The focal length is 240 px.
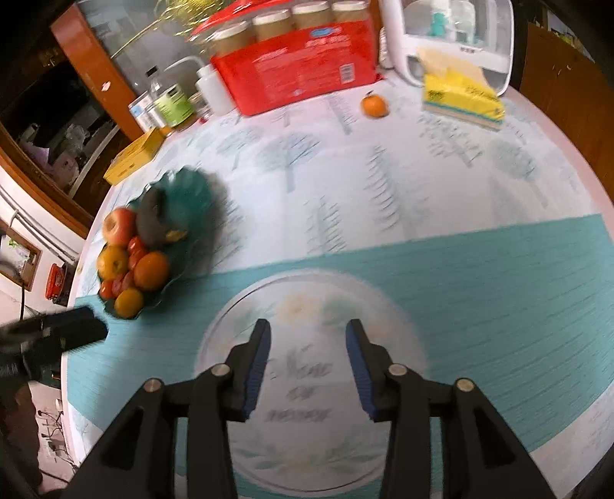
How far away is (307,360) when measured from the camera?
178 mm

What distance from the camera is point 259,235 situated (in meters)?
0.243

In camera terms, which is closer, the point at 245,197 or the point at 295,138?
the point at 245,197

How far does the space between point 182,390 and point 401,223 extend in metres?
0.214

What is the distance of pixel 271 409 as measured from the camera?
16.5cm

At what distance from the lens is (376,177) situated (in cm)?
24.0

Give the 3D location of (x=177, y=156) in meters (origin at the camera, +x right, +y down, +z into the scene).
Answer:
(-0.268, -0.221, 0.392)

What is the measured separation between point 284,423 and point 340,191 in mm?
231

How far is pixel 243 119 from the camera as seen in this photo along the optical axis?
0.383m

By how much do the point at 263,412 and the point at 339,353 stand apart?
0.082 metres

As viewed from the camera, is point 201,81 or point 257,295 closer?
point 257,295

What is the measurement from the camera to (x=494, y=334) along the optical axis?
14.4 cm

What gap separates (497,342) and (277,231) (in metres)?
0.237

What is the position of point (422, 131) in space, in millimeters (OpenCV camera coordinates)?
(160, -185, 261)

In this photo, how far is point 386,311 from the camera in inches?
7.07

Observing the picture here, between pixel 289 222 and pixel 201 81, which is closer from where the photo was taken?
pixel 289 222

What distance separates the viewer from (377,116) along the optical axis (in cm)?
28.8
